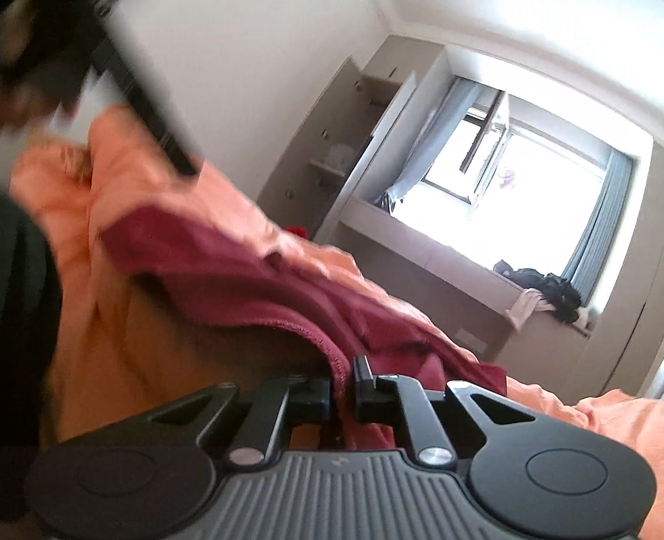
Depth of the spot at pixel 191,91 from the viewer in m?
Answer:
About 1.43 metres
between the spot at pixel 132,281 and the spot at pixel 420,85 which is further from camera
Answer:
The spot at pixel 420,85
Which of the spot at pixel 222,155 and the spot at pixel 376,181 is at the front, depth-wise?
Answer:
The spot at pixel 222,155
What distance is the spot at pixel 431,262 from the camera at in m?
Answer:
About 1.90 metres
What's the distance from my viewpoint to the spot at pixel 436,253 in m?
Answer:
About 1.90 metres
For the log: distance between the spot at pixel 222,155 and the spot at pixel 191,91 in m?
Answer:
About 0.49 metres
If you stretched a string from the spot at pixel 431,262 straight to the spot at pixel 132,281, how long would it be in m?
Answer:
About 1.84 metres
